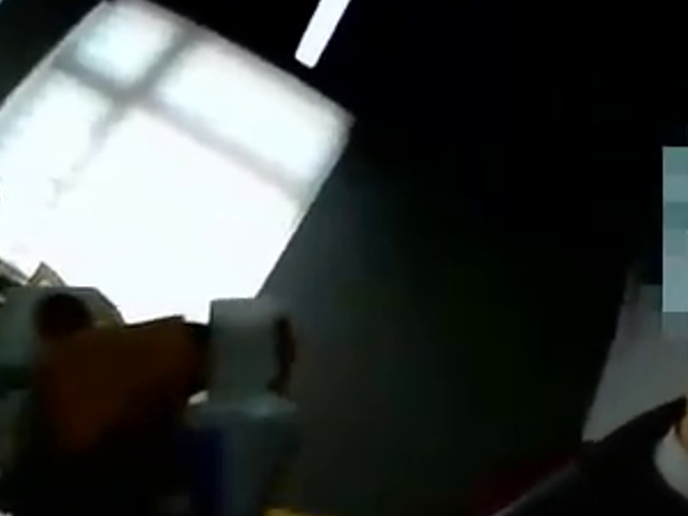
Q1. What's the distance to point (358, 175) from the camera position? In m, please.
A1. Close to 2.82 m.

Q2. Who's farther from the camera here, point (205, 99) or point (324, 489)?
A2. Point (205, 99), I'd say.

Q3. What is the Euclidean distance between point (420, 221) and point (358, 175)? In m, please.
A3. Around 0.45 m, point to point.

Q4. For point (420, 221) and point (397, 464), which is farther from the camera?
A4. point (420, 221)

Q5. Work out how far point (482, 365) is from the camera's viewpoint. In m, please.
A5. I'd say 2.60 m.

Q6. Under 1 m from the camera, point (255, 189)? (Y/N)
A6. N

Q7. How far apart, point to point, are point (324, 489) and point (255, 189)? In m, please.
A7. Estimated: 1.70 m.

